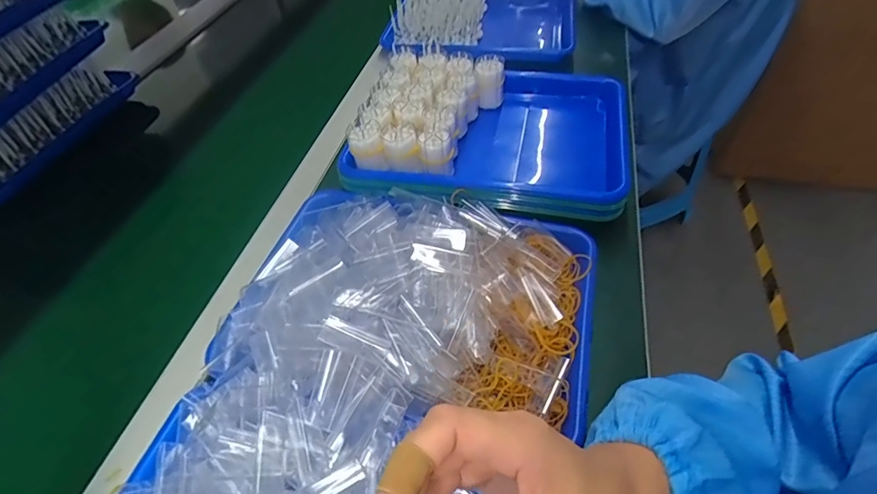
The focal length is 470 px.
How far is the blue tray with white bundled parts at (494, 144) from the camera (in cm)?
59.9
